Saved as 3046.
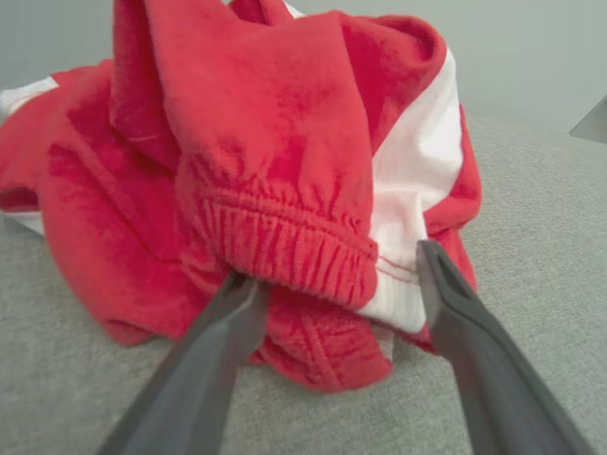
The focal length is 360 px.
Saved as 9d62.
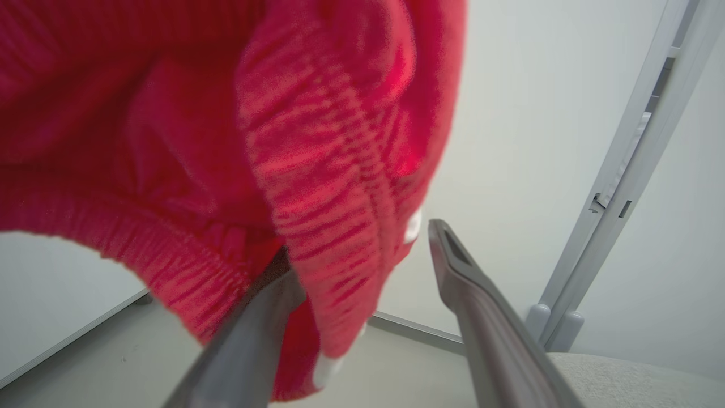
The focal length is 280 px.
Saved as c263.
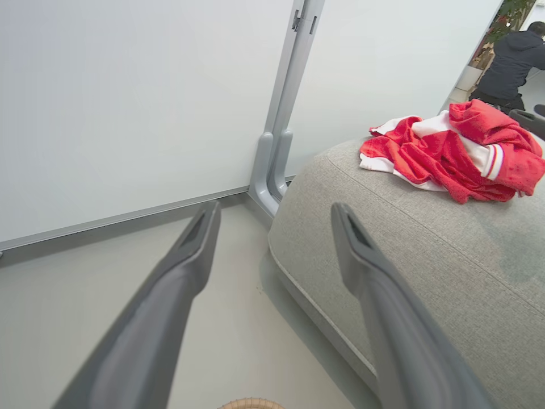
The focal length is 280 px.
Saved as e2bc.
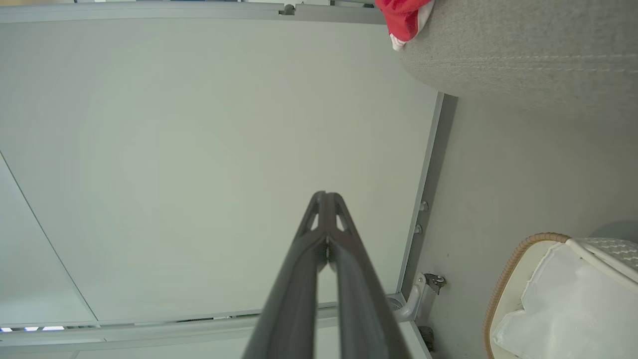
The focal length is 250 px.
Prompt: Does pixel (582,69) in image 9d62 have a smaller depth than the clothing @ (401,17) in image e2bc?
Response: no

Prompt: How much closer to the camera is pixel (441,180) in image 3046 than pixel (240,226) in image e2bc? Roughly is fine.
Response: 0.66 metres

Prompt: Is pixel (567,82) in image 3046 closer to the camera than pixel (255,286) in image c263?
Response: no

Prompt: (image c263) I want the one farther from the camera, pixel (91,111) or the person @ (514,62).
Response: the person @ (514,62)

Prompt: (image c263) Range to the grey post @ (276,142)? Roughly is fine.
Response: 0.73 metres

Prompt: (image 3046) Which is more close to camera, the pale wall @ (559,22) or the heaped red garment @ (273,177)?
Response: the heaped red garment

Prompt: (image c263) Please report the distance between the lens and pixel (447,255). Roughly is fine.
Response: 0.32 metres

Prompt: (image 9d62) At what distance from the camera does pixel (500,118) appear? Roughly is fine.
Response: 0.51 metres

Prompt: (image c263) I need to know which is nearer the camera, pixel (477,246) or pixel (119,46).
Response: pixel (477,246)

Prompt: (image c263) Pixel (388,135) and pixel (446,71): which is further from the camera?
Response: pixel (446,71)

